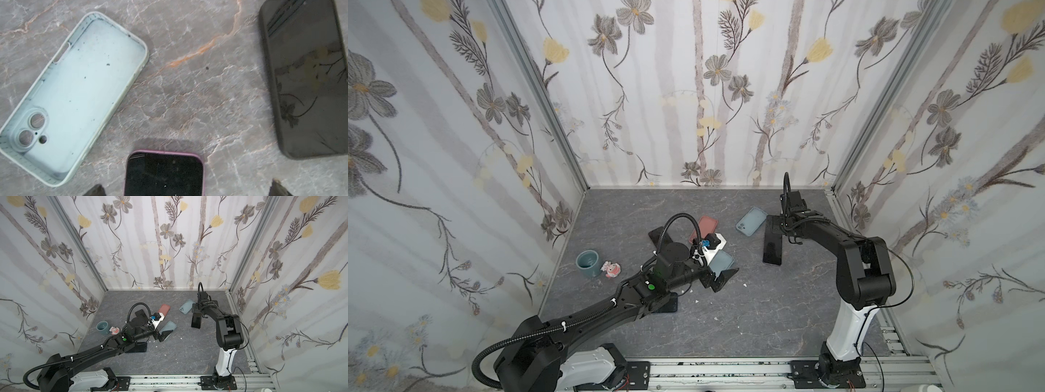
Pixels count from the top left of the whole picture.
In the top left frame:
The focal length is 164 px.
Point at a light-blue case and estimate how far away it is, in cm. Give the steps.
Pixel: (74, 97)
Edges: (40, 74), (107, 122)
Apparent size = √((107 − 40)² + (122 − 74)²) = 82 px
Real size ≈ 7.8 cm
Distance from the camera = focal length × real size / apparent size = 164 × 7.8 / 82 = 15.6 cm
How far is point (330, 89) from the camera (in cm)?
15.9
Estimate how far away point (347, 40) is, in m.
0.174
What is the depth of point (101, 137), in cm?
15.9
